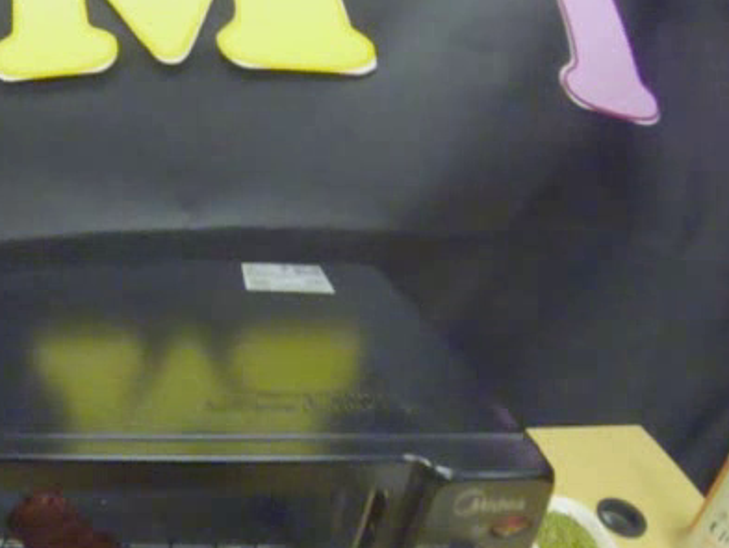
If you stretched a string from the surface at (184, 283) straight to the surface at (127, 134), how long would it be?
Answer:
250 mm
The surface at (52, 23) is how far from the surface at (12, 405)?
Answer:
460 mm
Which is farther from the spot the photo was taken from, the surface at (127, 134) or the surface at (184, 283)?
Answer:
the surface at (127, 134)
Out of the surface at (89, 283) and the surface at (325, 411), which one is the farther away?
Answer:
the surface at (89, 283)
